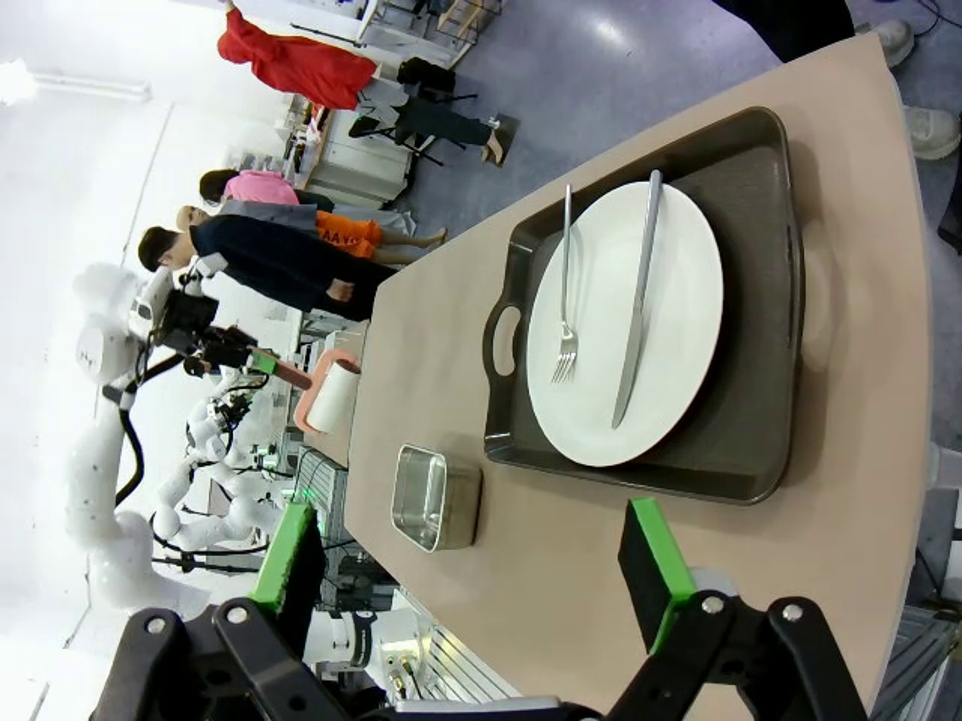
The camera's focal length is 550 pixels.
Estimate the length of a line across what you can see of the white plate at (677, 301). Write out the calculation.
Physical size ≈ 25.6 cm
Edge pixels: (578, 463), (670, 186)
Size in the image = √((670 - 578)² + (463 - 186)²) = 292 px
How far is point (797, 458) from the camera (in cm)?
31.3
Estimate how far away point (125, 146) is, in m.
3.86
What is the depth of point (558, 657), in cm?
48.1
